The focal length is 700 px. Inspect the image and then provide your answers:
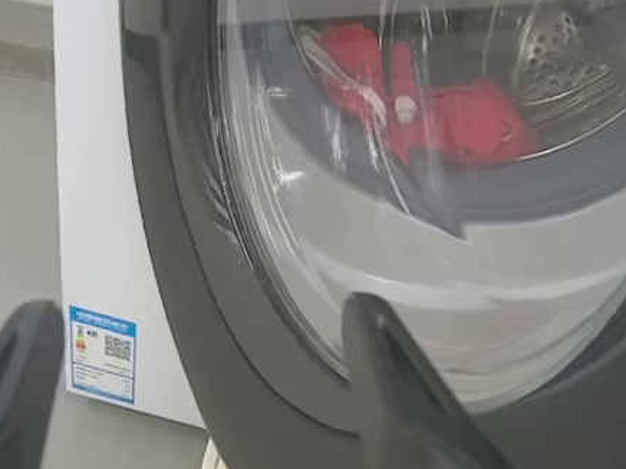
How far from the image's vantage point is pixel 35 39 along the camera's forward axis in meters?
1.118

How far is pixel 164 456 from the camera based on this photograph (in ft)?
2.262

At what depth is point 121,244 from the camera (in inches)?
23.13

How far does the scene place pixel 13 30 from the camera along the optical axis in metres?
1.140

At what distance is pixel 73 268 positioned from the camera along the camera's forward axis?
2.012ft

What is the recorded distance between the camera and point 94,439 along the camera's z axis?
68.7 centimetres

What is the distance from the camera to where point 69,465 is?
65.5 centimetres
